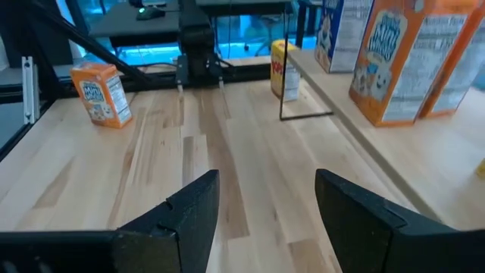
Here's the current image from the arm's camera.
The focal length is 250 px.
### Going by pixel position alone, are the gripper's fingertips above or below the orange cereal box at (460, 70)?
below

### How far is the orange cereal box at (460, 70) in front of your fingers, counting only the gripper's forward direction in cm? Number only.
14.1

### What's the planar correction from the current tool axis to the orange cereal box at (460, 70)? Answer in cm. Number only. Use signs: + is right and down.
(19.0, -3.3)

